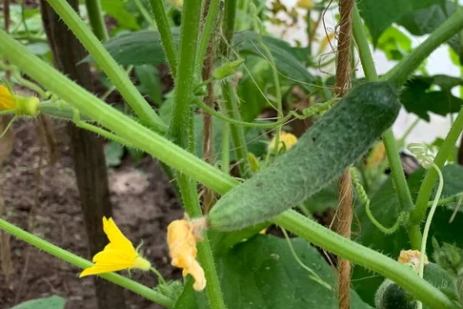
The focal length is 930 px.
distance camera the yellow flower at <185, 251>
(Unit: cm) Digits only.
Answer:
38.7
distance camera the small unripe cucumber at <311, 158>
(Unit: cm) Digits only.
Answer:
40.7
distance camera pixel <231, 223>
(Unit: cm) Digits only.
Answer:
39.3
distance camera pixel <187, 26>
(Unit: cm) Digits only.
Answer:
46.9
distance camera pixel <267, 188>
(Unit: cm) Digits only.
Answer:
39.6
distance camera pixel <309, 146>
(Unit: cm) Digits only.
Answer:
41.3
